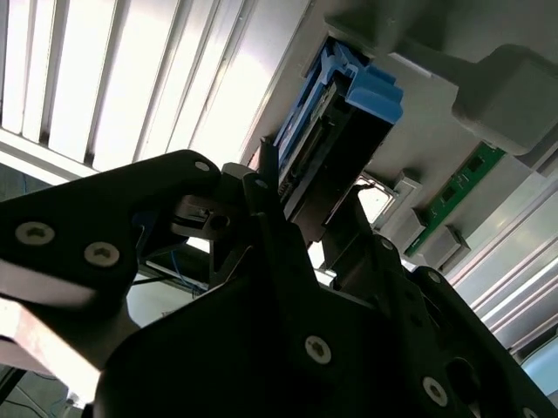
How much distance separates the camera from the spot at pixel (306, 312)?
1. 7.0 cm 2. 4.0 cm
1
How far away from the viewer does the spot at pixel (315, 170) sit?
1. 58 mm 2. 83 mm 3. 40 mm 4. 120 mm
4
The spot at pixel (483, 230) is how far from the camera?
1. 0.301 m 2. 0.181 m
1
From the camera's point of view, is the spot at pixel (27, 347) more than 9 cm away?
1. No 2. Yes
1
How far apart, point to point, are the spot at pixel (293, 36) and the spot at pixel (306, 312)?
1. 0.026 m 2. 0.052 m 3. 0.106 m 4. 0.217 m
4
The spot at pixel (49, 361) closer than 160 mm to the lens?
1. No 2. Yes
2
